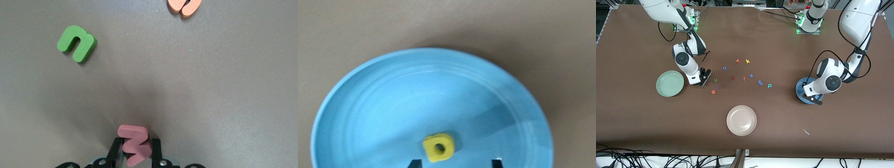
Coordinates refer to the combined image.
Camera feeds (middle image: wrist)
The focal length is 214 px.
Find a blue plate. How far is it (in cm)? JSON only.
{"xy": [363, 99], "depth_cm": 16.8}
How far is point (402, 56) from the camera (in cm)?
14.9
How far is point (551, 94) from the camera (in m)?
0.186
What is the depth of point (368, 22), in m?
0.164
